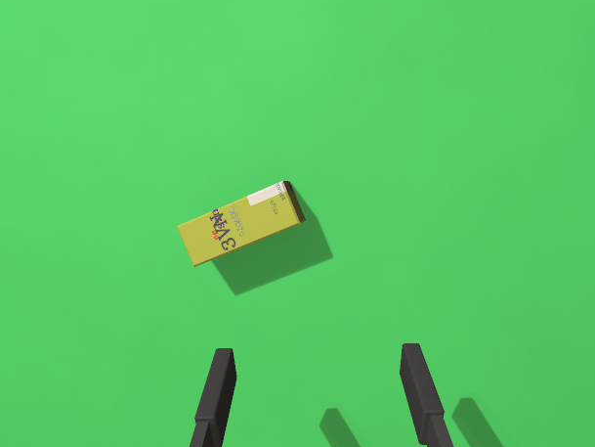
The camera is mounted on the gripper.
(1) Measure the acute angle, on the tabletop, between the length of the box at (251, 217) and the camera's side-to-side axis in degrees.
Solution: 23 degrees.
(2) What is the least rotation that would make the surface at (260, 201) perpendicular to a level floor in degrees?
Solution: 90 degrees.
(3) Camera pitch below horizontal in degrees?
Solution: 80 degrees.
